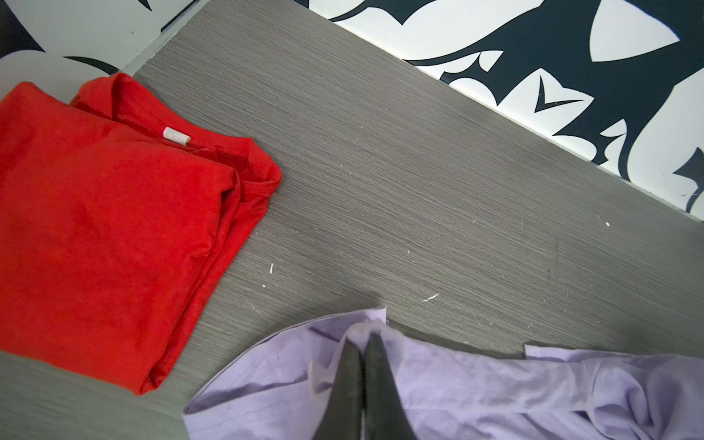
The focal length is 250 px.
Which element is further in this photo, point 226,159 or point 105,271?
point 226,159

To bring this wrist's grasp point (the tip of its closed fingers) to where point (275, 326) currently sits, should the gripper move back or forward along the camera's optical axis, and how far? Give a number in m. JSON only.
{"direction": "forward", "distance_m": 0.152}

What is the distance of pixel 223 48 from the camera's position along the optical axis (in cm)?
34.0

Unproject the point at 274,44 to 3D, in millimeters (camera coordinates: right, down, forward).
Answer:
(-129, -232, 365)

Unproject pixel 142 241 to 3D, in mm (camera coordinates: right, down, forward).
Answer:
(-197, 26, 220)

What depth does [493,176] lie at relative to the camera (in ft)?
1.268

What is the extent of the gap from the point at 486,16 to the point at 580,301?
1.352 feet

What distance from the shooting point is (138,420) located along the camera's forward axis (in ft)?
0.661

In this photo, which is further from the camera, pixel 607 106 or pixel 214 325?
pixel 607 106

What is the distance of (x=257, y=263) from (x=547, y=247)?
40.2 cm

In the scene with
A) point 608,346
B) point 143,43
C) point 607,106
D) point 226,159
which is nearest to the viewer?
point 226,159

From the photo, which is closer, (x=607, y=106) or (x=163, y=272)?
(x=163, y=272)

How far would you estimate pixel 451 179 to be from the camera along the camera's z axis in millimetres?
363

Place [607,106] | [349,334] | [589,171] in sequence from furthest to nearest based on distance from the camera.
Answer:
[589,171]
[607,106]
[349,334]

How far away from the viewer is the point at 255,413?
21.1cm

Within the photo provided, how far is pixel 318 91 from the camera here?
1.171ft

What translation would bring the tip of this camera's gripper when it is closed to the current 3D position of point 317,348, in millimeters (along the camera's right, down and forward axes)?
(-41, 73, 143)

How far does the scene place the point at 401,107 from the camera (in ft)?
1.267

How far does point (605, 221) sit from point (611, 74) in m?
0.218

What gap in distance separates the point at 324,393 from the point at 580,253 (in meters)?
0.414

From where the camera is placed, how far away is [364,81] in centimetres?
38.5

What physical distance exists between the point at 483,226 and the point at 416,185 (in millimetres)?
110

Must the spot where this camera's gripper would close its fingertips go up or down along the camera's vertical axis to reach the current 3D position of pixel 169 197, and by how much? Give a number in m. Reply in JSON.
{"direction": "up", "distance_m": 0.063}

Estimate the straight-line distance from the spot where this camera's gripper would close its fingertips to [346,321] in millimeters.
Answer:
170

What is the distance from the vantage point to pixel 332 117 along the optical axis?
1.139 ft

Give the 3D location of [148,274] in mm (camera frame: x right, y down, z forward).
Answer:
(-187, 52, 216)

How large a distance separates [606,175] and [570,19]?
0.907 feet
